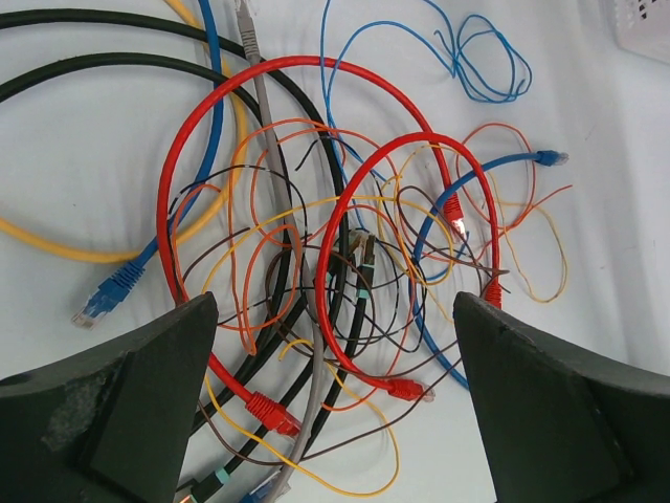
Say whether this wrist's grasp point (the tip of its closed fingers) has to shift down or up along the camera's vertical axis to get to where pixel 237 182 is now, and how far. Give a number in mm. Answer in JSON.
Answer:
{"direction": "up", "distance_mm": 63}

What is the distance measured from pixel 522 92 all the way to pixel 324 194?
235 millimetres

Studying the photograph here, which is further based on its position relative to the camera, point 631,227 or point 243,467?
point 631,227

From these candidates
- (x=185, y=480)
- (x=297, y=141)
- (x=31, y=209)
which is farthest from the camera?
(x=297, y=141)

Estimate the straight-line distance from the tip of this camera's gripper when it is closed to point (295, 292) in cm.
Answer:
12.2

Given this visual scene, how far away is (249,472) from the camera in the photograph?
0.251m

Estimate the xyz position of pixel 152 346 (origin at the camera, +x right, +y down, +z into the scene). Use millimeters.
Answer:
(-45, 22, 98)

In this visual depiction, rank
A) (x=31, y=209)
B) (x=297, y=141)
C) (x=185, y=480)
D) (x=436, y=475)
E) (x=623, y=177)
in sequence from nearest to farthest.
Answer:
(x=31, y=209) < (x=185, y=480) < (x=297, y=141) < (x=436, y=475) < (x=623, y=177)

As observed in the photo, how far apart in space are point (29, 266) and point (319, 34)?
0.238 metres

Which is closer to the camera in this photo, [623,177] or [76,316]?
[76,316]

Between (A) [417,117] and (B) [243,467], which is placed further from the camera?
(A) [417,117]

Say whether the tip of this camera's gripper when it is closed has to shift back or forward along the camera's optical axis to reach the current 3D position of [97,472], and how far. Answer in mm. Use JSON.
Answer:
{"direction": "back", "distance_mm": 73}

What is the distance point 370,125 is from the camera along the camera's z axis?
1.014 ft

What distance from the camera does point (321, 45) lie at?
0.290 m

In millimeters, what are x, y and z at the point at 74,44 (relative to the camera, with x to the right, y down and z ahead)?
(-147, -117, 225)

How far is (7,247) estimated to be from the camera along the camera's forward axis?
20.7cm

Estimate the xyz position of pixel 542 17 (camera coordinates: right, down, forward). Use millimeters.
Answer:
(206, -240, 409)

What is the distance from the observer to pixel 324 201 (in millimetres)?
258

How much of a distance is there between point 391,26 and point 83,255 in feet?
0.909

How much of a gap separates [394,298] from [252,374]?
11.6cm

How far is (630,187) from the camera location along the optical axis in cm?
45.5

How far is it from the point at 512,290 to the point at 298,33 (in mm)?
274

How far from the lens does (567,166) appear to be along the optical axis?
16.15 inches

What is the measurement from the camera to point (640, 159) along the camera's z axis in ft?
1.532

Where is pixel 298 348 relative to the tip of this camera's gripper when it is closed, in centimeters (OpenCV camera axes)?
(-2.4, 4.4, 12.1)

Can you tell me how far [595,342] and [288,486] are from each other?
13.19 inches

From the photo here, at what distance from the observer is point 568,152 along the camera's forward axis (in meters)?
0.413
